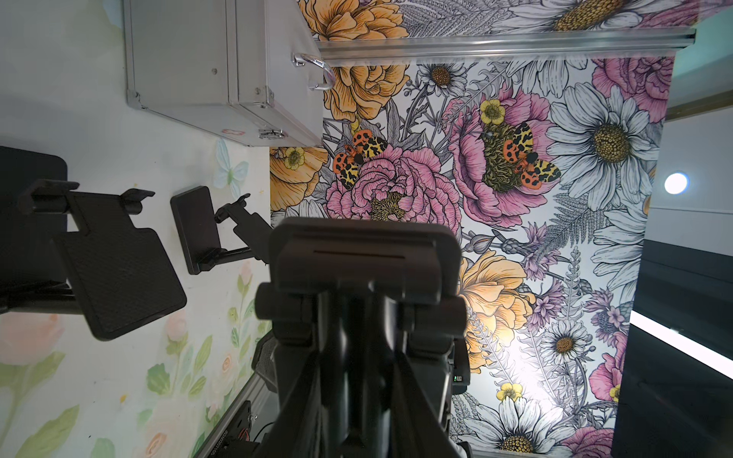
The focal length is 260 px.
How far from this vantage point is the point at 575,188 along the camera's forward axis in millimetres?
653

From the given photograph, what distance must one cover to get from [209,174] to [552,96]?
2.570 ft

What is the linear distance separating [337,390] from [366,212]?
2.076ft

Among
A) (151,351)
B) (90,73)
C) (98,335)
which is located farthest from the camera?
(151,351)

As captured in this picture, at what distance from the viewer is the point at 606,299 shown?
2.242ft

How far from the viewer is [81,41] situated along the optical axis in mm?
242

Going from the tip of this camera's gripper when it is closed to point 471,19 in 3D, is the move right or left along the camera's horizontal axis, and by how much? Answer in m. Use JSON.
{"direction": "right", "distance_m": 0.237}

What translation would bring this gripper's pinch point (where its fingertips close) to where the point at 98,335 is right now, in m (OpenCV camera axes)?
(-0.152, 0.012, 0.055)

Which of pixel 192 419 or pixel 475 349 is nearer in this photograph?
pixel 192 419

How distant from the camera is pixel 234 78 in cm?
27.0

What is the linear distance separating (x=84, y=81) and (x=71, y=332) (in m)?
0.224

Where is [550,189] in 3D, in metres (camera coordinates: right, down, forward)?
(0.492, -0.076, 0.658)

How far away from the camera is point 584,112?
0.628m

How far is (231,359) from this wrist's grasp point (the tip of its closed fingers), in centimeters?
51.7

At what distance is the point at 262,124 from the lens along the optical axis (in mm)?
352

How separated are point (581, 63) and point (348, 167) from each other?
23.99 inches

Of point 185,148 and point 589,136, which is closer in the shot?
point 185,148

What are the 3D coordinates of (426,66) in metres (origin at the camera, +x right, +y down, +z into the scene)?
(0.170, -0.366, 0.647)

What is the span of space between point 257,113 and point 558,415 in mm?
1038

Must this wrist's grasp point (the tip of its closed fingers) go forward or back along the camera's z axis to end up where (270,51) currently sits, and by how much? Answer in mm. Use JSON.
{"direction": "forward", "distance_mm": 183}

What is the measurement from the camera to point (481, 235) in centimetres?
68.9

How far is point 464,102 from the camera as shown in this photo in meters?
0.649

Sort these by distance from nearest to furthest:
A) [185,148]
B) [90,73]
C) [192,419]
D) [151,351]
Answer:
[90,73], [151,351], [185,148], [192,419]

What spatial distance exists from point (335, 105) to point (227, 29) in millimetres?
428

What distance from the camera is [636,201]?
2.117ft

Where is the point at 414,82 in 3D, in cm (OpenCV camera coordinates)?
(14.2, -33.1, 65.3)

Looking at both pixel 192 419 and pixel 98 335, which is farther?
pixel 192 419
